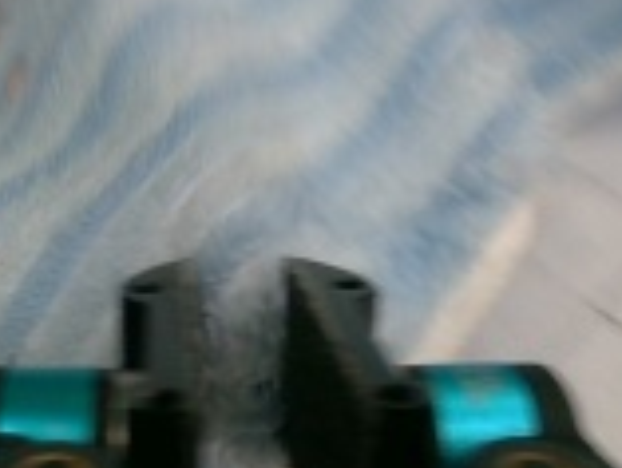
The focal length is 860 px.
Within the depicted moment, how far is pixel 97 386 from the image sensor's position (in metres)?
0.078

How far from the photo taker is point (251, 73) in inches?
6.93

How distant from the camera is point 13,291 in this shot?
0.147 metres

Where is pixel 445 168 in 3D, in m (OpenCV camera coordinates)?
(0.025, -0.012, 0.175)

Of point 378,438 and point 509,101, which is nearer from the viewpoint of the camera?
point 378,438

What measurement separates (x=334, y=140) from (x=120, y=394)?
10.4cm

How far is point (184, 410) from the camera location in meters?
0.074

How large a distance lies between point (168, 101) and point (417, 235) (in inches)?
2.11

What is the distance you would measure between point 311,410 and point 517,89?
4.46 inches

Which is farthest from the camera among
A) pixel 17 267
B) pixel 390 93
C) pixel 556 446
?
pixel 390 93

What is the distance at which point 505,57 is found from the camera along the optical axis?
7.56 inches

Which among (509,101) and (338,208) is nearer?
(338,208)

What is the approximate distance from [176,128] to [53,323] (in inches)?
1.82

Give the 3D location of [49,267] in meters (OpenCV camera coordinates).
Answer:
(-0.047, 0.006, 0.150)

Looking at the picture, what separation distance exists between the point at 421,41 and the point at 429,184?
36 mm

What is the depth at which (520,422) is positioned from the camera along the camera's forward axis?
0.267 feet

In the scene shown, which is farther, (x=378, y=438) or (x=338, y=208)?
(x=338, y=208)

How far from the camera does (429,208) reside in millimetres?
169

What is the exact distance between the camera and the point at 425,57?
188 mm

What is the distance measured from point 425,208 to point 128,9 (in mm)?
71

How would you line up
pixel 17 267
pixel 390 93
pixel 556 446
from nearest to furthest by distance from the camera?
pixel 556 446 < pixel 17 267 < pixel 390 93

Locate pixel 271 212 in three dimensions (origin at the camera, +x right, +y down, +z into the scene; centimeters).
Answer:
(-0.7, -0.4, 15.0)

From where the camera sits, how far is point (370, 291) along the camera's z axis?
100 mm
